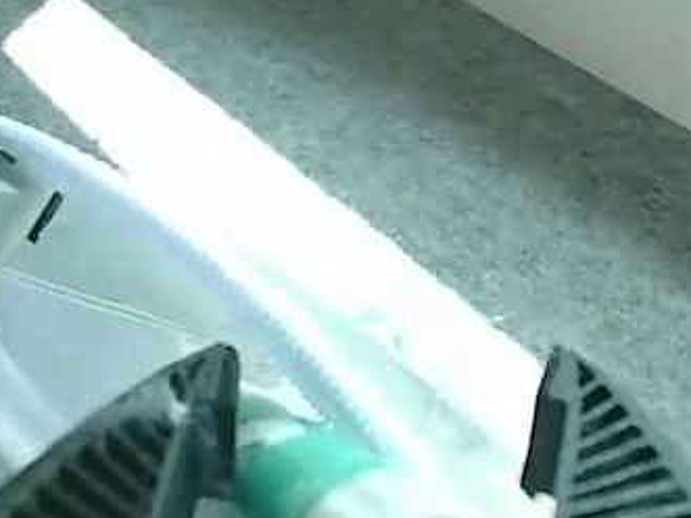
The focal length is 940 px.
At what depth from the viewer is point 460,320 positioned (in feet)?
1.19

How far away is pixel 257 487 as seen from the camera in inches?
4.60

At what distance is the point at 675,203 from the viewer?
0.43m

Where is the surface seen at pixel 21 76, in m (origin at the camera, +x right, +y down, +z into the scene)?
(-0.149, -0.084, 0.425)

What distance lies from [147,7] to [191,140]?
0.11 m

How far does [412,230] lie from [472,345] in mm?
61

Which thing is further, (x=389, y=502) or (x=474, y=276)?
(x=474, y=276)

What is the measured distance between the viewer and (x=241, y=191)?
0.39 meters

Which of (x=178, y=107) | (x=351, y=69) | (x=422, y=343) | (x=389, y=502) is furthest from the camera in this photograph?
(x=351, y=69)

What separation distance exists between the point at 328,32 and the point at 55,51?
0.14m

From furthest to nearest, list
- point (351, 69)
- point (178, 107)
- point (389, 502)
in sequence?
point (351, 69)
point (178, 107)
point (389, 502)

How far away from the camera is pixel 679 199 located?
1.434ft

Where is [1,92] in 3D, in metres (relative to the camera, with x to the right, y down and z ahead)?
(-0.155, -0.074, 0.414)

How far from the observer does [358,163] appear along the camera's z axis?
1.371 feet

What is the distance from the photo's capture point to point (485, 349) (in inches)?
13.94

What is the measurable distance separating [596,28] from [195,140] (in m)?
0.22

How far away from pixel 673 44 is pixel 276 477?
1.345 feet

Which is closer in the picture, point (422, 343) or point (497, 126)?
point (422, 343)

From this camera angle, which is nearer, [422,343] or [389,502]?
[389,502]

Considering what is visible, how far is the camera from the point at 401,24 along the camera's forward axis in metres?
0.51

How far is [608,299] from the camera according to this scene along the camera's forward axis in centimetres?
38.3

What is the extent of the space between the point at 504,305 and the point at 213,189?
0.419ft

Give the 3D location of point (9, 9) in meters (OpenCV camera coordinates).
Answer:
(-0.169, -0.126, 0.462)
